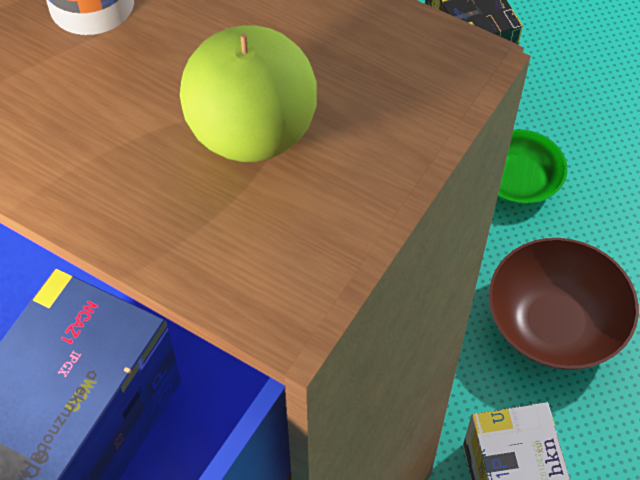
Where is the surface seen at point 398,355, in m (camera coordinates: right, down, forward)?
(0.042, 0.062, 0.594)

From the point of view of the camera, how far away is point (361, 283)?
0.470 m

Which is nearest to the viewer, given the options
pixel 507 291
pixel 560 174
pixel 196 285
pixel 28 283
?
pixel 196 285

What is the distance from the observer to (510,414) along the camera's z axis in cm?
98.2

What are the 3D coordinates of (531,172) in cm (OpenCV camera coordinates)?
(23.0, -7.3, 120.6)

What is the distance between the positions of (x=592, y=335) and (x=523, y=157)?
0.223m

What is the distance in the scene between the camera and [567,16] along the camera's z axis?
1.332 meters

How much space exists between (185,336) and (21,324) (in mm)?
105

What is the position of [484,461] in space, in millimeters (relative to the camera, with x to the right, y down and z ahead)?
(142, 192, 960)

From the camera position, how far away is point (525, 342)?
3.588 ft

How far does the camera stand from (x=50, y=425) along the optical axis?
1.668ft

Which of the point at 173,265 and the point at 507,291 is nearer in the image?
the point at 173,265

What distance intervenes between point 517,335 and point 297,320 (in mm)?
670

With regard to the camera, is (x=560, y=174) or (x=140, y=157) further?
(x=560, y=174)

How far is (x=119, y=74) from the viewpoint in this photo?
531 millimetres

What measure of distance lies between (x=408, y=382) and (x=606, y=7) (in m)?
0.821

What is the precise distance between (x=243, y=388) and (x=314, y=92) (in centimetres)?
18.8

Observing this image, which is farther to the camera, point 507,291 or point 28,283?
point 507,291

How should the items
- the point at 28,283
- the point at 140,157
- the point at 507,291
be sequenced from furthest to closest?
the point at 507,291 > the point at 28,283 > the point at 140,157

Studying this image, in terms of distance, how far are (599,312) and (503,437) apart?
21.0 centimetres

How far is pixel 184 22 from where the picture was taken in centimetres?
54.9

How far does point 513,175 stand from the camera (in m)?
1.204

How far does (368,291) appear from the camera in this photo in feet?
1.535
